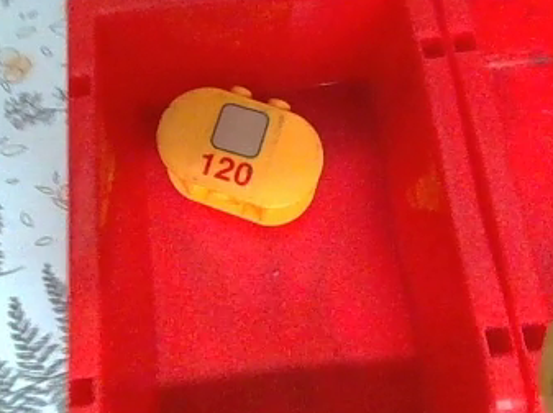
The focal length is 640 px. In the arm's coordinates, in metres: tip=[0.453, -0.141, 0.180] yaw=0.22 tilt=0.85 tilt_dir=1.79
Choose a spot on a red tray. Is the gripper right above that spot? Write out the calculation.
Red tray: pixel (89, 271)
Spot straight below the gripper: (260, 378)
Error right in the picture ≈ -0.047 m
Error up in the picture ≈ 0.028 m
Picture right, in the arm's axes = (cos(yaw), sin(yaw)) = (cos(0.22), sin(0.22)) = (0.976, 0.218)
Picture up, in the arm's axes = (-sin(yaw), cos(yaw)) = (-0.218, 0.976)
Move = error right × picture right + error up × picture up = -0.047 × (0.976, 0.218) + 0.028 × (-0.218, 0.976) = (-0.052, 0.017) m
Goal = tip + move = (0.453, -0.141) + (-0.052, 0.017) = (0.401, -0.124) m
Distance to move = √((-0.052)² + 0.017²) = 0.055 m
Lined up (within 0.02 m)? 0.055 ≥ 0.02, so no
